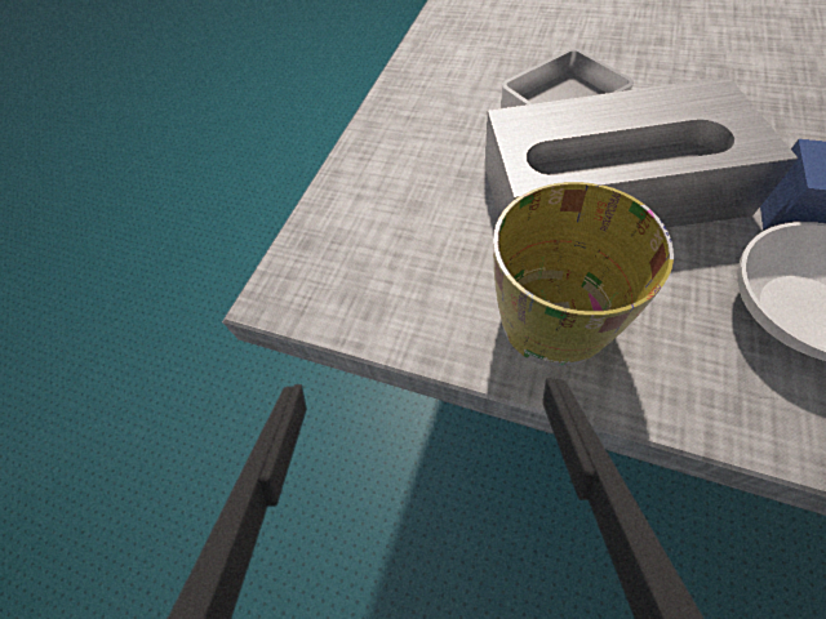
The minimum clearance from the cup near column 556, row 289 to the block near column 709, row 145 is 1 inch.
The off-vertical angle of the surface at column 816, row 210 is 0 degrees.
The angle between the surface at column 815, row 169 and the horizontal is 0 degrees.
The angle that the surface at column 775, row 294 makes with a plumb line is 90 degrees.
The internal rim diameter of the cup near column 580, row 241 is 3 inches.
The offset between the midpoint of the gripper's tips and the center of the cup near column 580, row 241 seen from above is 5 inches.
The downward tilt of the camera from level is 58 degrees.
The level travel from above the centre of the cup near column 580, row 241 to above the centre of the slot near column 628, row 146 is 4 inches.
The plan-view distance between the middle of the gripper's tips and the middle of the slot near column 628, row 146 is 9 inches.
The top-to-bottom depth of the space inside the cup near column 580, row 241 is 3 inches.
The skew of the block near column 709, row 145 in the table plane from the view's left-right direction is 5 degrees.
